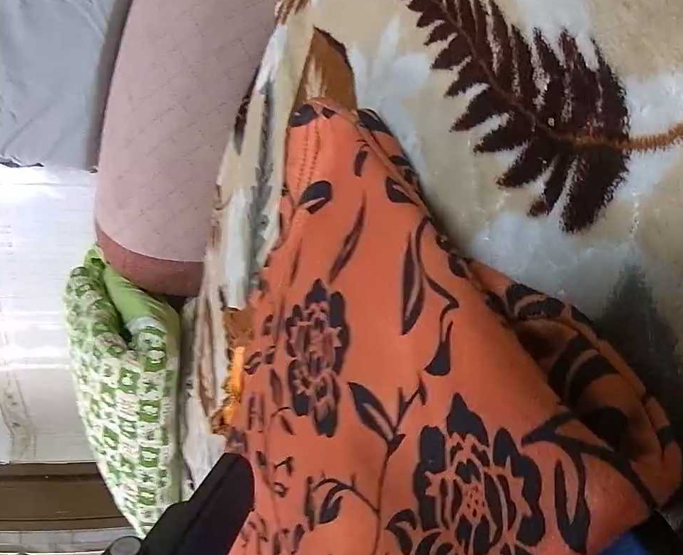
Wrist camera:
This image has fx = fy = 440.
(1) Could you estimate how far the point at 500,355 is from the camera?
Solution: Around 10.6 centimetres.
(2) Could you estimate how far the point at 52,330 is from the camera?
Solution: Around 98.1 centimetres.
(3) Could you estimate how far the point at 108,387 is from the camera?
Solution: Around 61.6 centimetres.
